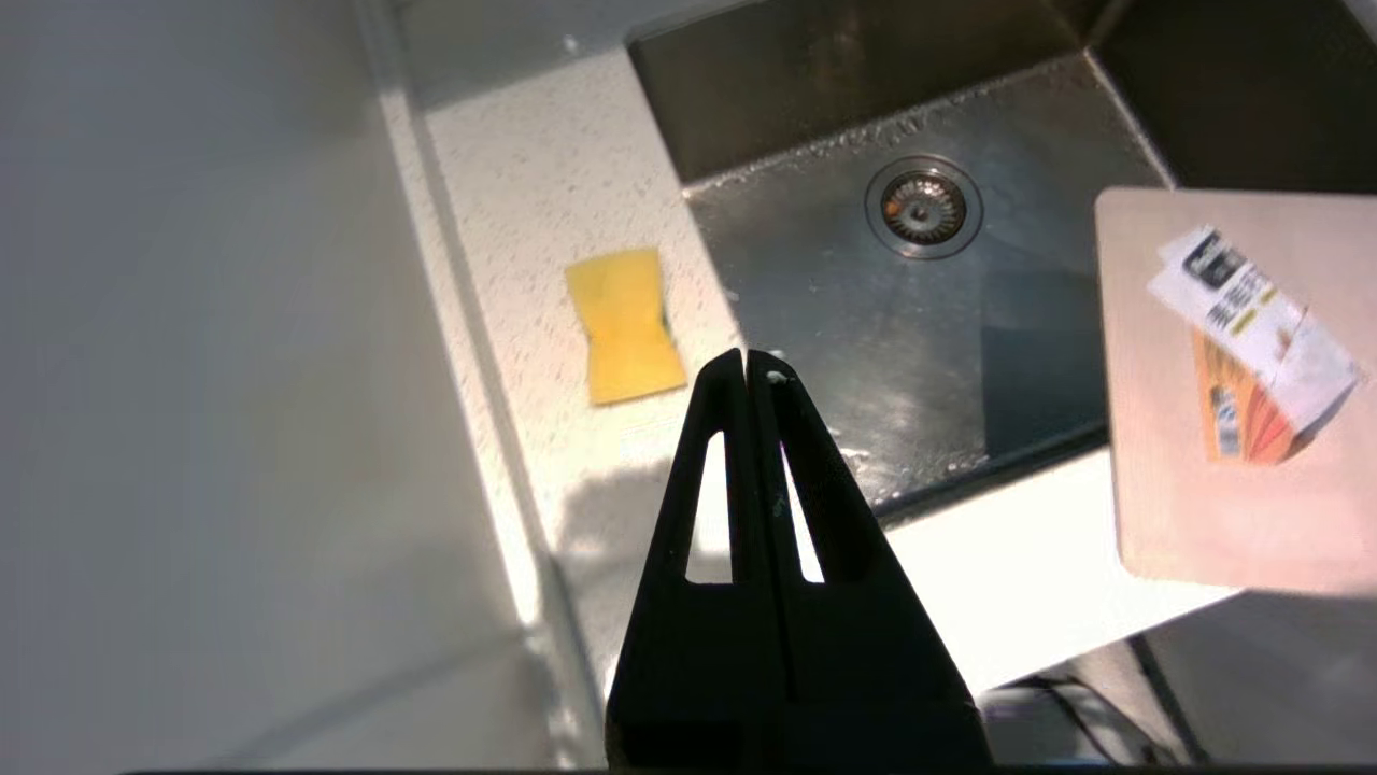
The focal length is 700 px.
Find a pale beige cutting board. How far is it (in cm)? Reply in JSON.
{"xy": [1226, 523], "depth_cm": 39.1}
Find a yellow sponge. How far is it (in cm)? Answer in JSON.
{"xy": [614, 281], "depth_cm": 42.5}
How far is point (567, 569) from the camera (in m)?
0.403
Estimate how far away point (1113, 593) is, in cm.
38.8
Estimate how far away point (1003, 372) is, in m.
0.649
